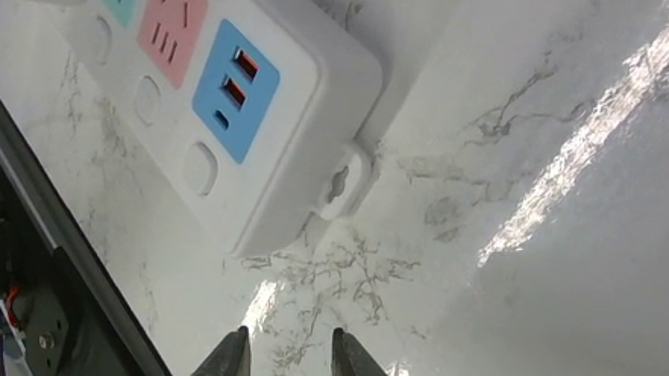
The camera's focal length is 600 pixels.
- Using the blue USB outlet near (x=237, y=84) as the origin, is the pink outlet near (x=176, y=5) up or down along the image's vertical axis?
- Up.
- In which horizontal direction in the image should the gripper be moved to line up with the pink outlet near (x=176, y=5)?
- Left.
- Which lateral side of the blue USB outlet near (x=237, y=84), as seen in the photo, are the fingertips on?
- Right.
